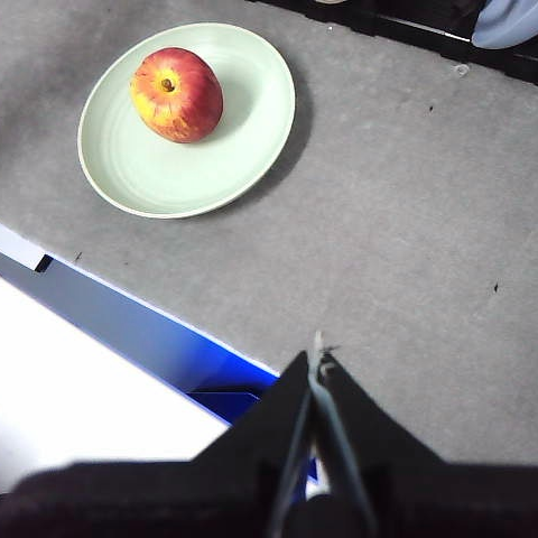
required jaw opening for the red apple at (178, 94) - 69 millimeters
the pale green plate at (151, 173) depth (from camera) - 455 millimeters
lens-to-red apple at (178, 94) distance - 402 millimeters
